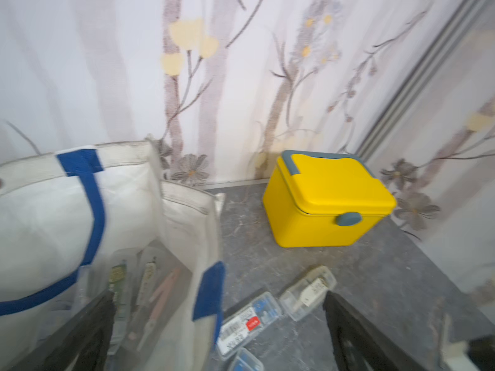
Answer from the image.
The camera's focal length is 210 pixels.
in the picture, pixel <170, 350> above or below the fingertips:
Below.
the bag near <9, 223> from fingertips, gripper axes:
Left by 219 mm; down by 44 mm; forward by 113 mm.
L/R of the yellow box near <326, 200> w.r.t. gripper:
Right.
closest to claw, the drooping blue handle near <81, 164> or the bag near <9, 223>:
The drooping blue handle.
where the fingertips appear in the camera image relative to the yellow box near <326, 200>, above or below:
Below.
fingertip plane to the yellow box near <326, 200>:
252 mm.
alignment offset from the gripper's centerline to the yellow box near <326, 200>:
Right by 189 mm; down by 102 mm.
